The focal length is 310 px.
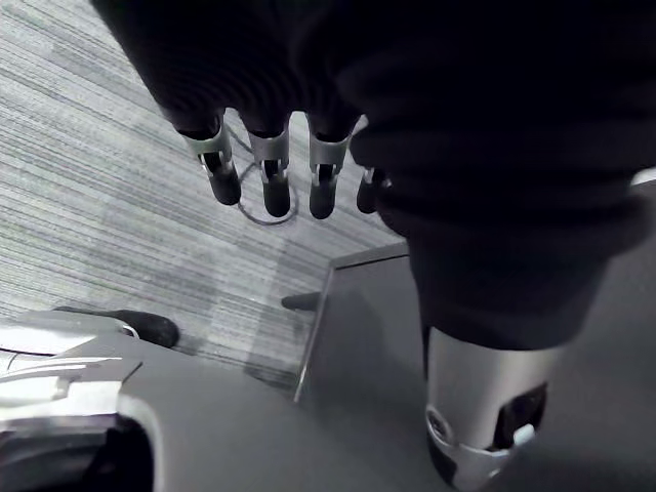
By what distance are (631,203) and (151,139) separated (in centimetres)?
66.2

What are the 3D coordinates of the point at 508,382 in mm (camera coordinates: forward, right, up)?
(61, 34, -25)

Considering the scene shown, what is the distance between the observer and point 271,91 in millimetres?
81

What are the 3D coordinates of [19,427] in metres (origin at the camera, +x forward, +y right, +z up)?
(0.125, -0.131, -0.071)

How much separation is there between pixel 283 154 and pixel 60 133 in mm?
568

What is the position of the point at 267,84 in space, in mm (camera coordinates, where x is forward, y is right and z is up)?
(78, -18, 43)

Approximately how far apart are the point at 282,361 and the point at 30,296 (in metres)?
0.43

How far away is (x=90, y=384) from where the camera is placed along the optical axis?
141 mm

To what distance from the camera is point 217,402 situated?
0.398 feet

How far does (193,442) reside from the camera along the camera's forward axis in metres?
0.09

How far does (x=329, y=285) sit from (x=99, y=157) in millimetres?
445

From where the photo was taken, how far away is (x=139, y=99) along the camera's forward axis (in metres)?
0.55

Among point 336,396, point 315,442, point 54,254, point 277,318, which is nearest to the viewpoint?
point 315,442

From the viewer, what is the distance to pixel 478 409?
0.07 metres

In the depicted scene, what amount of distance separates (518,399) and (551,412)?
131mm

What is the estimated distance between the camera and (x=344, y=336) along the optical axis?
0.36 meters

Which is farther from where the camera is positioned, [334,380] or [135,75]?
[135,75]

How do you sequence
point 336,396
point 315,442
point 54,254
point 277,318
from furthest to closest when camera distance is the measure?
point 277,318
point 54,254
point 336,396
point 315,442

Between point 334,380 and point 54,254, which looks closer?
point 334,380

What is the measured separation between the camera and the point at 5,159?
1.505 ft

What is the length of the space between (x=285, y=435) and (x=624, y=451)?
144mm

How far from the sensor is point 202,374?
15.4 cm

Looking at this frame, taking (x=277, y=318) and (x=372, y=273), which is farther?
(x=277, y=318)
